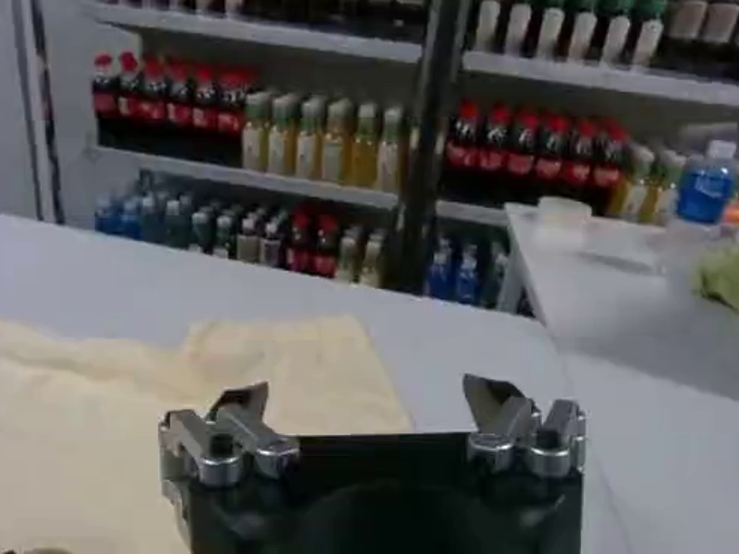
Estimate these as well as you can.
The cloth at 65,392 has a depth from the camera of 347 mm.
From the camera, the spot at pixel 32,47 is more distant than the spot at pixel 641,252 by 969 mm.
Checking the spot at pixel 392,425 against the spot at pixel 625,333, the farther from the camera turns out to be the spot at pixel 625,333.
